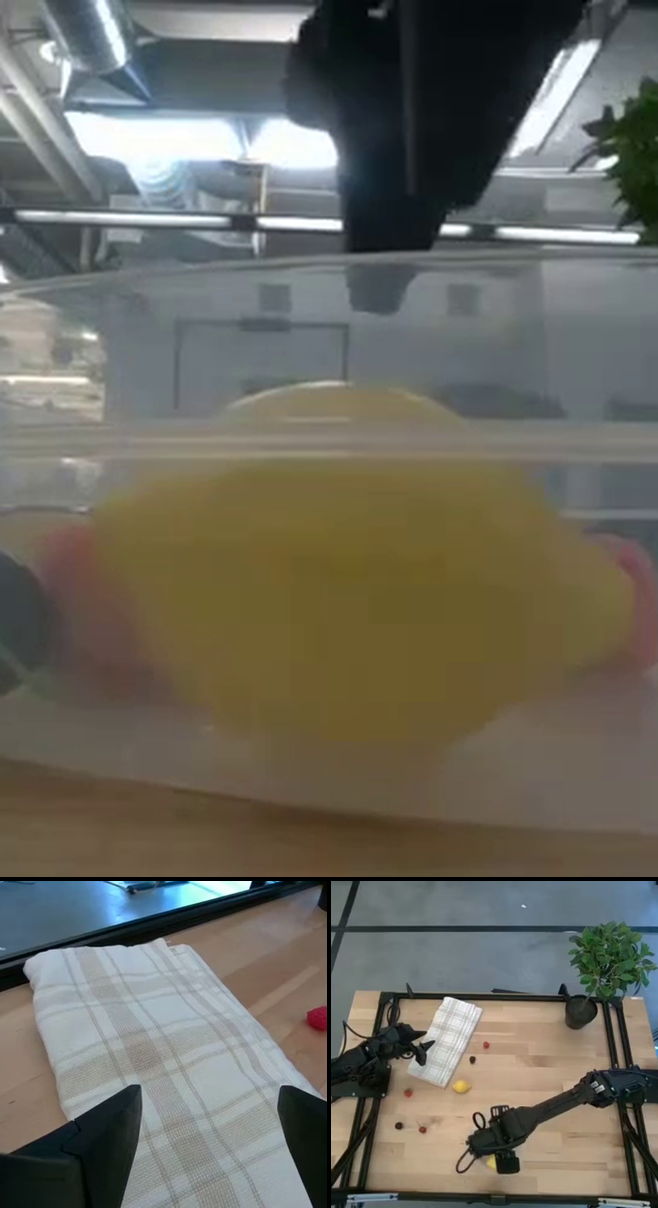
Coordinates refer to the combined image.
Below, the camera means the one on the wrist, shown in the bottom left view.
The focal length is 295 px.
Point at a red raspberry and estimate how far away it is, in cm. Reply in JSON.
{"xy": [323, 1017], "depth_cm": 27.9}
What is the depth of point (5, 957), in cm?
26.7
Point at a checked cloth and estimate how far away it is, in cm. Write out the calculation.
Position in the image: (148, 1053)
Opposite edges: (54, 1073), (301, 1073)
Apparent span = 301 − 54 = 247 px
Real span ≈ 18.8 cm
Depth = focal length × real span / apparent span = 295 × 18.8 / 247 = 22.5 cm
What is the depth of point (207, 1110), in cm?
20.3
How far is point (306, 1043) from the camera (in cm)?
27.3
